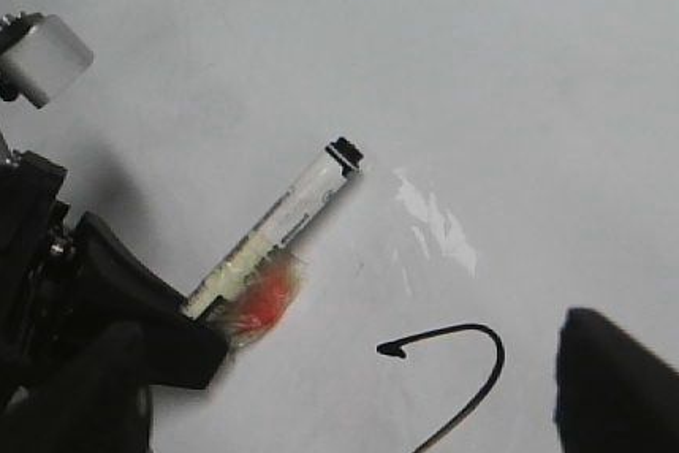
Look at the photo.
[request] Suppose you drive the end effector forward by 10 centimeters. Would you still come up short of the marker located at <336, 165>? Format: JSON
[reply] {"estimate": true}
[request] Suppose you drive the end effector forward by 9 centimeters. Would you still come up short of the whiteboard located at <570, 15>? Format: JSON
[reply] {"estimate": true}
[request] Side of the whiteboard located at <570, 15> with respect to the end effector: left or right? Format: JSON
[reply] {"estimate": "right"}
